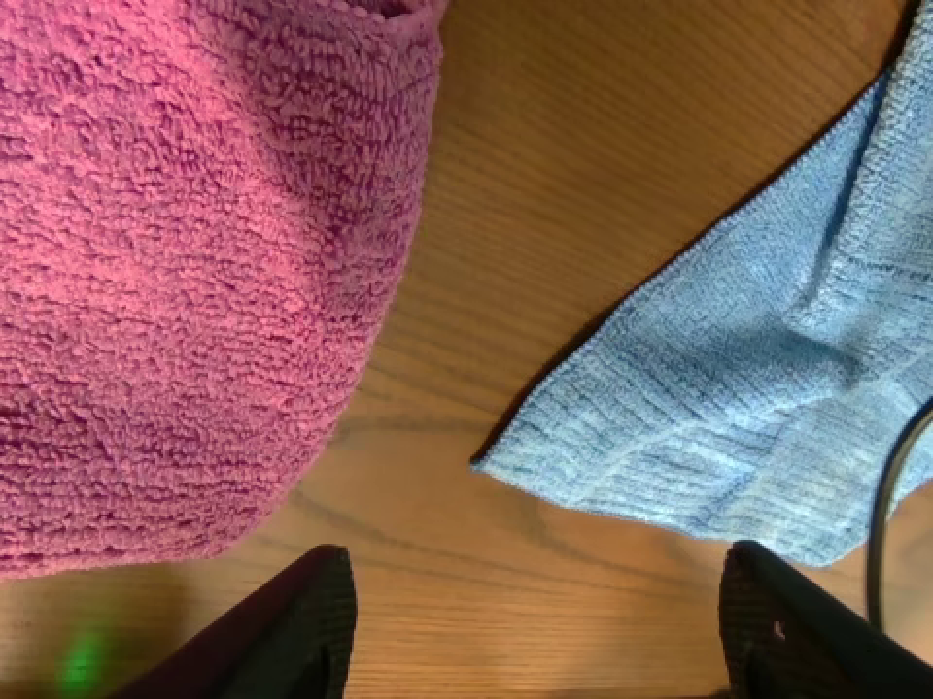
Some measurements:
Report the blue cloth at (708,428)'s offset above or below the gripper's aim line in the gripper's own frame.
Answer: 0.089 m down
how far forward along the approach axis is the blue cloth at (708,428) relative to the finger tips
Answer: Approximately 0.177 m
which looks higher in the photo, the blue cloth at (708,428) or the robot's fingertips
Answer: The blue cloth at (708,428)
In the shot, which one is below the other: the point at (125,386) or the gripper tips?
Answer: The gripper tips
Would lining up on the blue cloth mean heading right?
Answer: Yes
